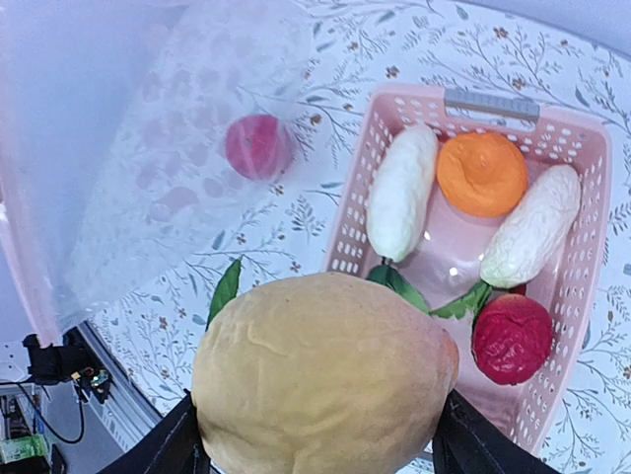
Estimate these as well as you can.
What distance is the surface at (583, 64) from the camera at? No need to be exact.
26 cm.
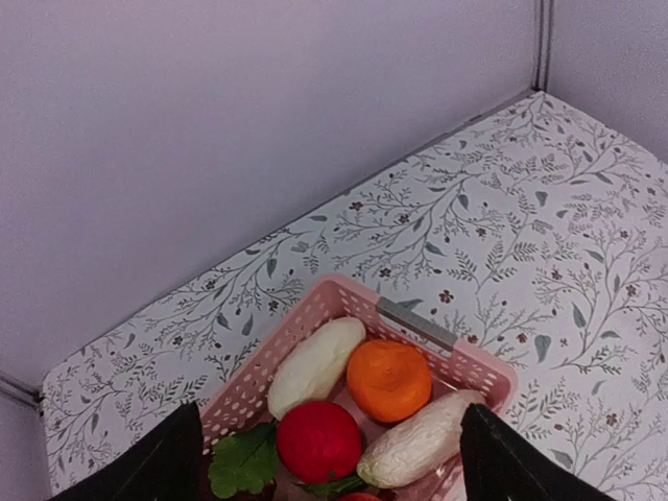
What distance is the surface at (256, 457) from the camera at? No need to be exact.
27 cm.
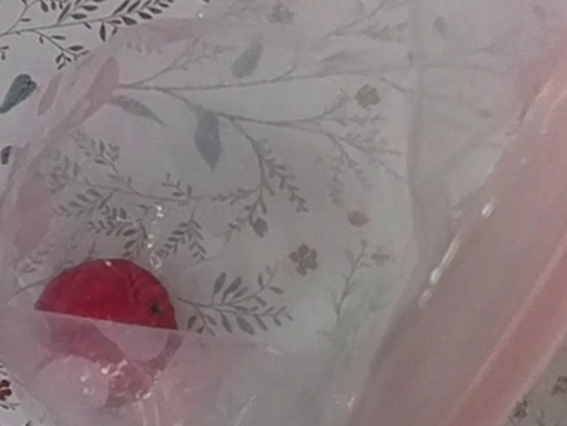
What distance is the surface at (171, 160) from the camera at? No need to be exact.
29 cm.
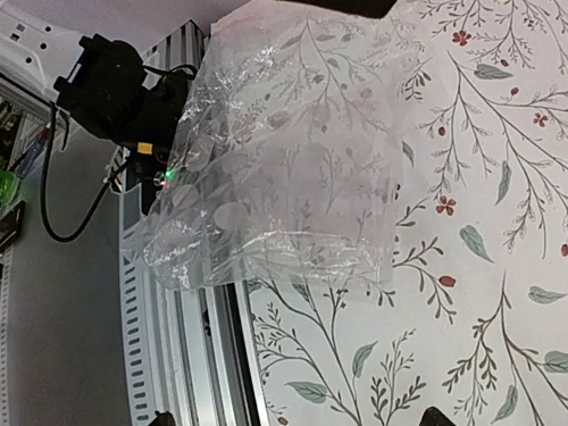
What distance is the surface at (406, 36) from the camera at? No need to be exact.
33 cm.
